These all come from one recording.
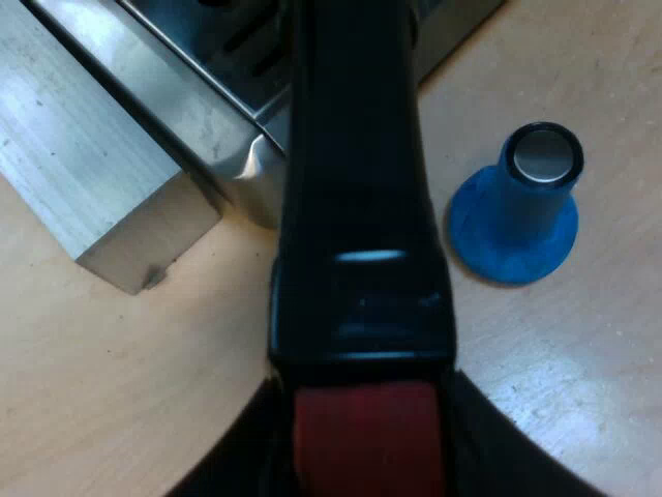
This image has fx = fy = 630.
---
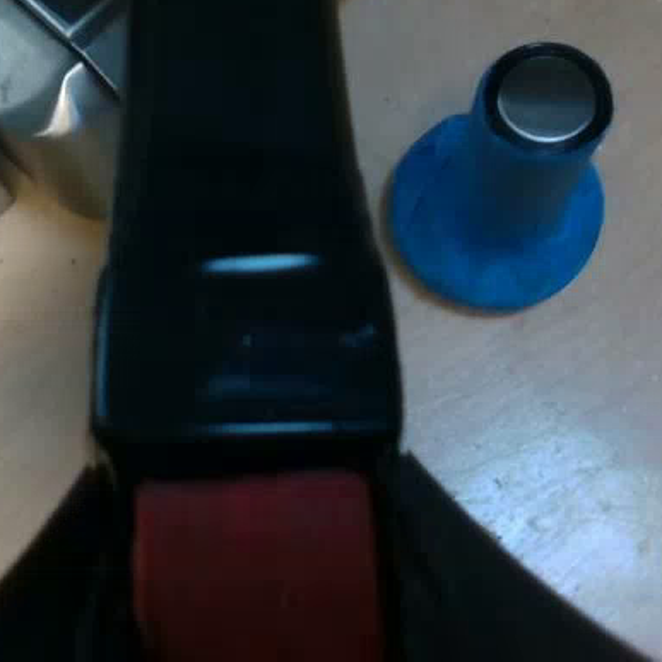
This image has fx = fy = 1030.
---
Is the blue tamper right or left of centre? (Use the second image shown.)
right
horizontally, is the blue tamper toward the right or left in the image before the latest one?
right
